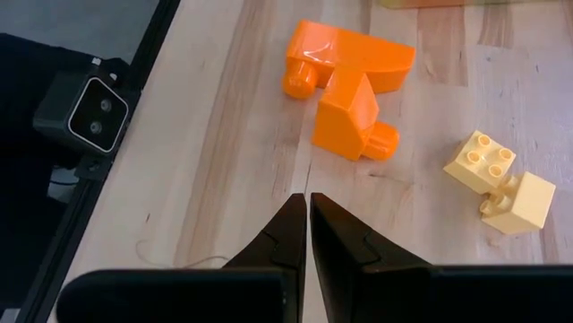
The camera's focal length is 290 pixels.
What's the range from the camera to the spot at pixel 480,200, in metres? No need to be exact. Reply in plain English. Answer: It's roughly 0.21 metres from the lens.
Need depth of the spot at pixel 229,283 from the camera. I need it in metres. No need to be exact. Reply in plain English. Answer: Close to 0.03 metres.
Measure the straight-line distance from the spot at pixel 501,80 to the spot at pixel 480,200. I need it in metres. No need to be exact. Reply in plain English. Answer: Around 0.11 metres, point to point.
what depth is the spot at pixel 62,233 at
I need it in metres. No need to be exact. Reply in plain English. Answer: The depth is 0.21 metres.
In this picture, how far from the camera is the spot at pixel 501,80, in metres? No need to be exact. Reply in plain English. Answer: The depth is 0.25 metres.
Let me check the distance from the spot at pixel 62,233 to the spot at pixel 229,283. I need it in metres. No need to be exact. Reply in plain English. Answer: 0.23 metres or so.
